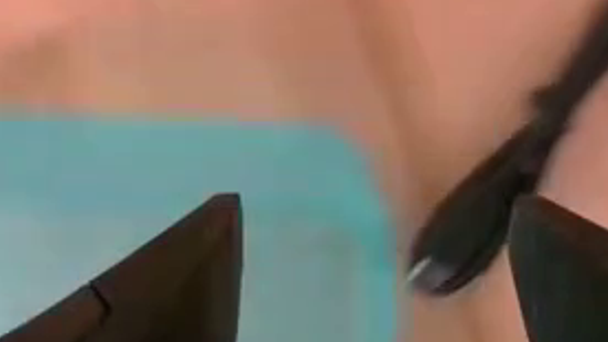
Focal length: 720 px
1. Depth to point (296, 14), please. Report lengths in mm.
211
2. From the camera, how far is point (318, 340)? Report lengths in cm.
24.8
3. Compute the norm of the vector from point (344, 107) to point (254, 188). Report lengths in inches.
1.5
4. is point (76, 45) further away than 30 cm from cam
No
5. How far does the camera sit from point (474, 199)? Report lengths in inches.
8.7
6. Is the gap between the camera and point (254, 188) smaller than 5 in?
No
